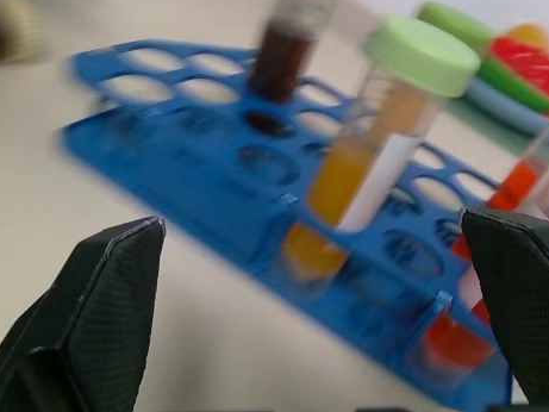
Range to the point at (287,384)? 174 millimeters
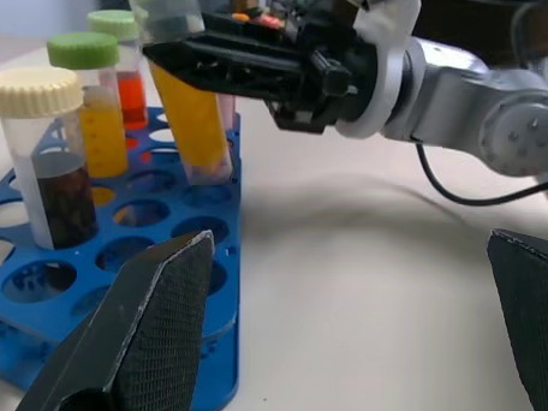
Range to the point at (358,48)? 250 millimeters
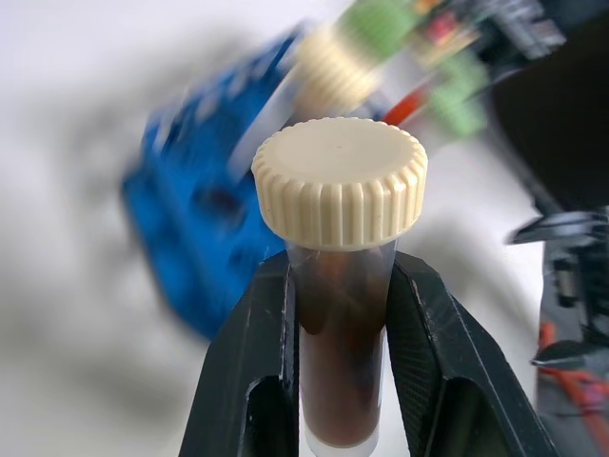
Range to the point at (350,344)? 83 millimeters
